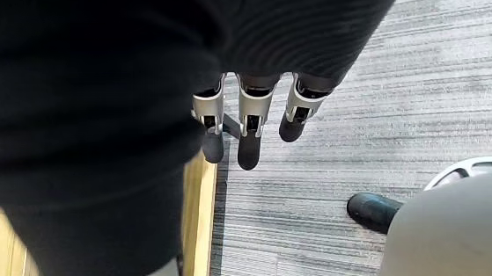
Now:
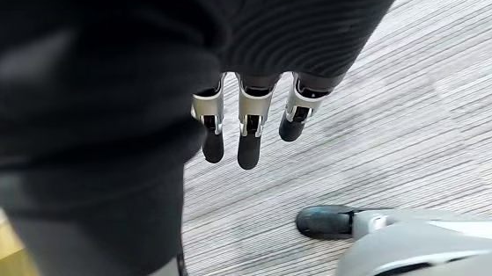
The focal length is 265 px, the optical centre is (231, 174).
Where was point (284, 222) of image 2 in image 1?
[336, 198]
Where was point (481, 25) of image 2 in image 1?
out of view
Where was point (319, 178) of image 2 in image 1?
[390, 171]
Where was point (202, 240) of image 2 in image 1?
[250, 184]
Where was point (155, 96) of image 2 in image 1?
on the gripper
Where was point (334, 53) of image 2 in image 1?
on the gripper
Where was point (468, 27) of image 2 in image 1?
out of view
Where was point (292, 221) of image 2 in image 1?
[344, 200]
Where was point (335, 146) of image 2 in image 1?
[423, 146]
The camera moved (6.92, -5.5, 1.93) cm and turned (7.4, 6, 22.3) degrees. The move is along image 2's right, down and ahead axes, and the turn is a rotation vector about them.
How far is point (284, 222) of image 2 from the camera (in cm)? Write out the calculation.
In image 1: (336, 198)
Lens distortion: small
With the camera's turn undone = (336, 198) rotated by (-7.4, -6, -22.3) degrees = (314, 195)
Disparity in x = 314 - 284 = 30 px
Pixels from centre = 314 - 231 = 83 px
Depth = (focal length × move right - pixels from centre × move ahead) / disparity = (265 × 6.92 - 83 × 1.93) / 30 = (1833.8 - 160.19) / 30 = 1673.61 / 30 = 55.8 cm
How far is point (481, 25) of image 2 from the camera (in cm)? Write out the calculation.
In image 1: out of view, so can't triangulate
Depth ≈ 44.6 cm
